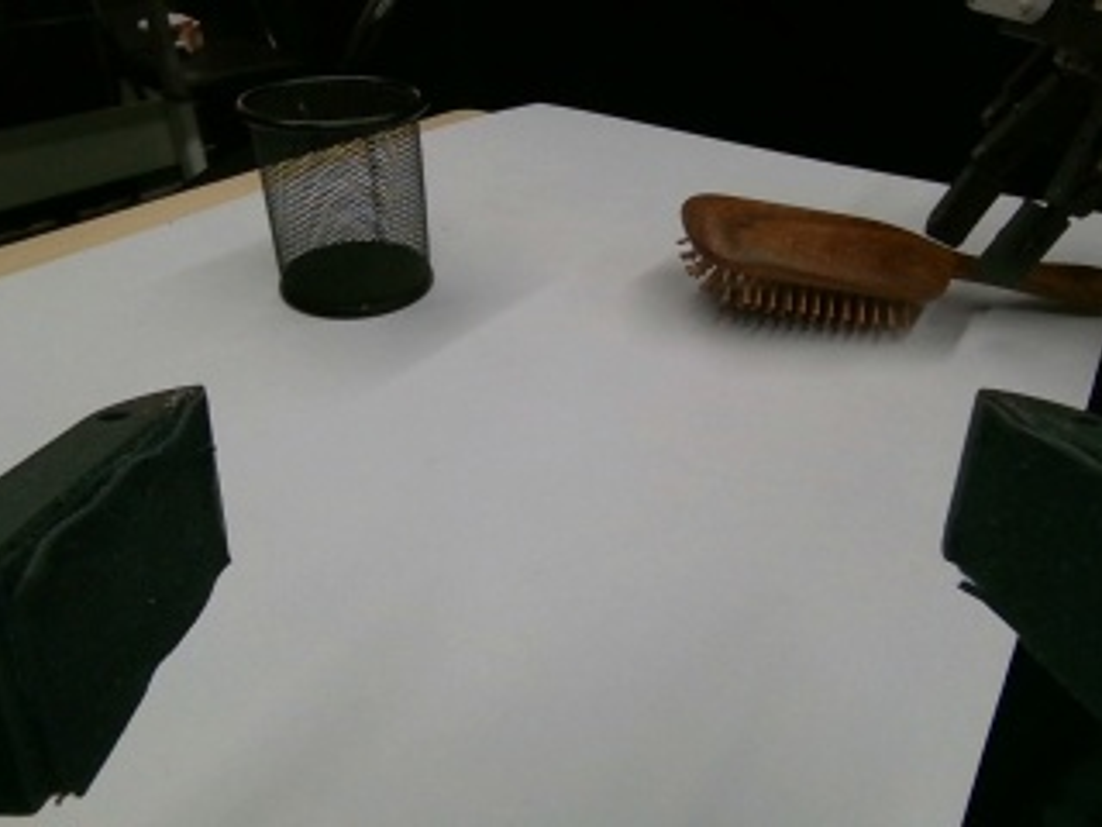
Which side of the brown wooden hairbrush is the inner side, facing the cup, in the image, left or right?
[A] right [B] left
B
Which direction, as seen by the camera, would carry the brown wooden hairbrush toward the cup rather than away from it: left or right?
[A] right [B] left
B
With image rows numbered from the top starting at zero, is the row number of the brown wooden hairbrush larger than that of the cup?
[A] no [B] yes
B
